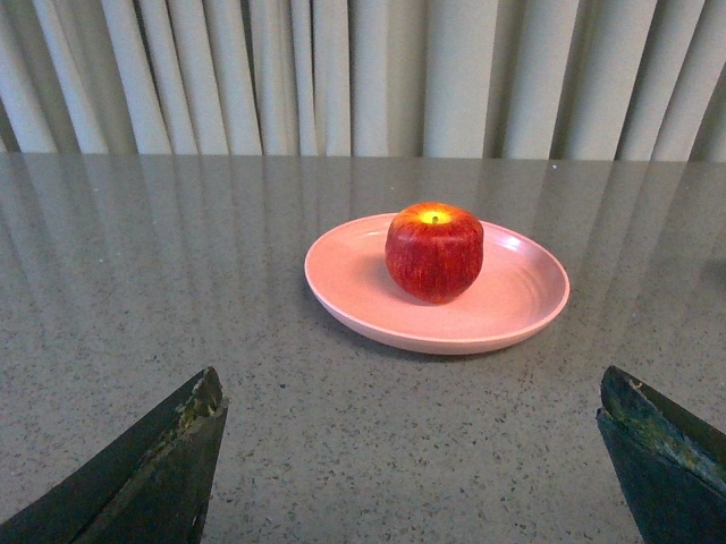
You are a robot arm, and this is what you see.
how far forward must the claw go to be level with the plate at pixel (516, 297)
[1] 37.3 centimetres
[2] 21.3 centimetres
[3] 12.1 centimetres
[2]

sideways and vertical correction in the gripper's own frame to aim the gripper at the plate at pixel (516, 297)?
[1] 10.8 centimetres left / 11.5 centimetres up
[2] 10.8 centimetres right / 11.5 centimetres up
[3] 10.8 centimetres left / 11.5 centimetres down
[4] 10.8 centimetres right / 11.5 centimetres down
[4]

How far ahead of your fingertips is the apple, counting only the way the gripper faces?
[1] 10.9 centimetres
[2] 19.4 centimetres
[2]

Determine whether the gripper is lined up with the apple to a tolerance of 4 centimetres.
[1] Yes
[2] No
[2]

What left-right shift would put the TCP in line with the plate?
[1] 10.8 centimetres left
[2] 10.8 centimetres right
[2]

